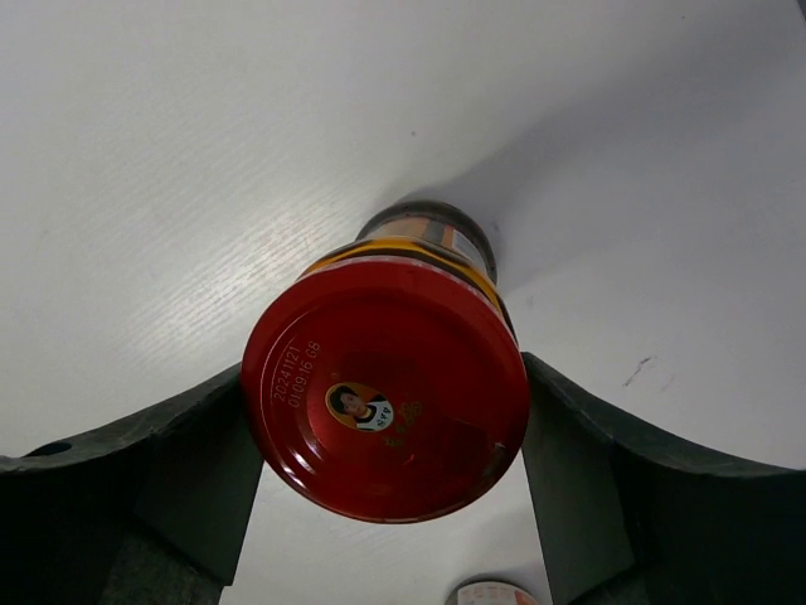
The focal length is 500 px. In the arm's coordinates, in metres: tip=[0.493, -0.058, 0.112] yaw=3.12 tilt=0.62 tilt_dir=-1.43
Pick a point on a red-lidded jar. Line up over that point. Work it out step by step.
Red-lidded jar: pixel (384, 374)
Where the gripper would land: (395, 361)
Gap right in the picture ≈ 0.004 m
Gap up in the picture ≈ 0.012 m, ignoring height (the point only appears below the landing spot because of the viewpoint)
Picture right, in the arm's axes = (cos(yaw), sin(yaw)) = (cos(3.12), sin(3.12)) = (-1.000, 0.022)
Picture up, in the arm's axes = (-sin(yaw), cos(yaw)) = (-0.022, -1.000)
Move = gap right · picture right + gap up · picture up = 0.004 · (-1.000, 0.022) + 0.012 · (-0.022, -1.000) = (-0.004, -0.012) m
Target = tip + move = (0.493, -0.058) + (-0.004, -0.012) = (0.489, -0.070) m
Length of the move = √((-0.004)² + (-0.012)²) = 0.013 m
Lined up before the move (within 0.02 m)? 0.013 < 0.02, so yes
